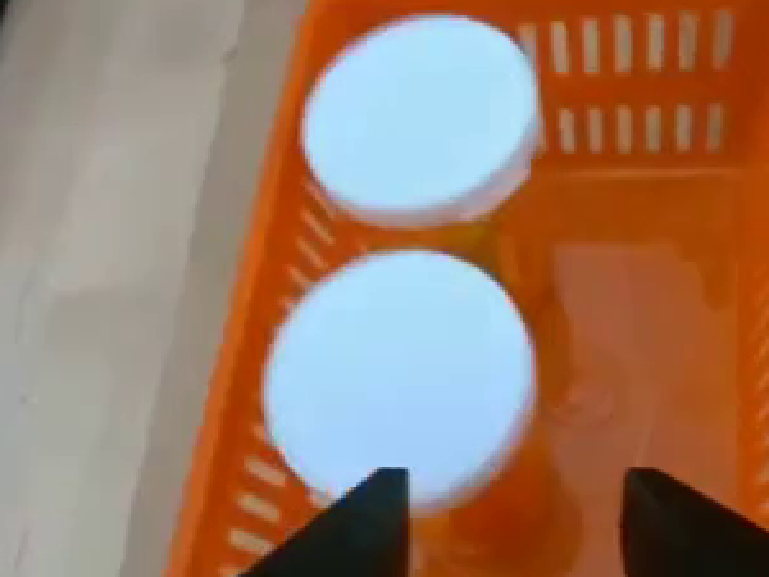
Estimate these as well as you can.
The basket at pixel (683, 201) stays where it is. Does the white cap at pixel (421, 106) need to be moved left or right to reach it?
Right.
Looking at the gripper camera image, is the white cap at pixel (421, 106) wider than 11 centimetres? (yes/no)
No.
